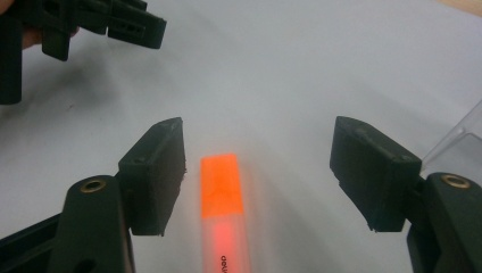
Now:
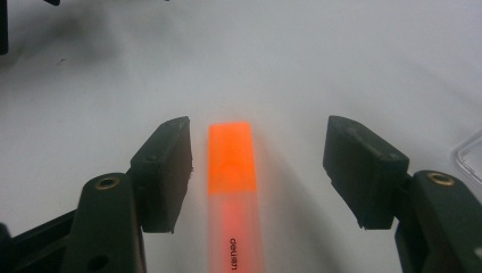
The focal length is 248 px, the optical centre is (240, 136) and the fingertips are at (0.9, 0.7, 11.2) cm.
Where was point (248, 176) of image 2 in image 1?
[236, 201]
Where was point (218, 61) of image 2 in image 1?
[207, 98]
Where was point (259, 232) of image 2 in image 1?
[247, 249]
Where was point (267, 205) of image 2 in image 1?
[255, 225]
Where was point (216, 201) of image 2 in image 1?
[208, 224]
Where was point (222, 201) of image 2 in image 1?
[213, 224]
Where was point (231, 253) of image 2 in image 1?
[222, 268]
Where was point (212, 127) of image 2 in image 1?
[203, 160]
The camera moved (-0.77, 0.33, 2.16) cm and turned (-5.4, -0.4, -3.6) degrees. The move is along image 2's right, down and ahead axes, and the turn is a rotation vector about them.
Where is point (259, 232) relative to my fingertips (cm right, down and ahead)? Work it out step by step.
In image 1: (247, 249)
Lens distortion: small
Without the rotation = (247, 249) rotated by (5.4, 0.4, 3.6) degrees = (242, 222)
Shift in x = 242 - 259 = -17 px
Pixels from centre = 242 - 240 = 2 px
Depth = (focal length * move right - pixels from centre * move ahead) / shift = (248 * (-0.77) - 2 * 2.16) / (-17) = (-190.96 - 4.32) / (-17) = -195.28 / (-17) = 11.5 cm
Right of the camera = (x - centre x) * depth / focal length = (259 - 240) * 11.5 / 248 = 0.9 cm
Down from the camera = (y - centre y) * depth / focal length = (232 - 136) * 11.5 / 248 = 4.5 cm
Offset = (right, down, depth) - fingertips = (0.9, 4.5, 11.5) - (0.9, 0.7, 11.2) = (0.0, 3.8, 0.3) cm
Between the fingers? no
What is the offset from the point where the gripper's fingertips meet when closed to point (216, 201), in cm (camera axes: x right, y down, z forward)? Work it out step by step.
In image 1: (208, 224)
Lens distortion: small
Without the rotation = (208, 224) rotated by (5.4, 0.4, 3.6) degrees = (206, 196)
Shift in x = 206 - 216 = -10 px
Pixels from centre = 206 - 240 = -34 px
Depth = (focal length * move right - pixels from centre * move ahead) / shift = (248 * (-0.77) - (-34) * 2.16) / (-10) = (-190.96 - (-73.44)) / (-10) = -117.52 / (-10) = 11.8 cm
Right of the camera = (x - centre x) * depth / focal length = (216 - 240) * 11.8 / 248 = -1.1 cm
Down from the camera = (y - centre y) * depth / focal length = (201 - 136) * 11.8 / 248 = 3.1 cm
Offset = (right, down, depth) - fingertips = (-1.1, 3.1, 11.8) - (0.9, 0.7, 11.2) = (-2.0, 2.4, 0.6) cm
Between the fingers? no
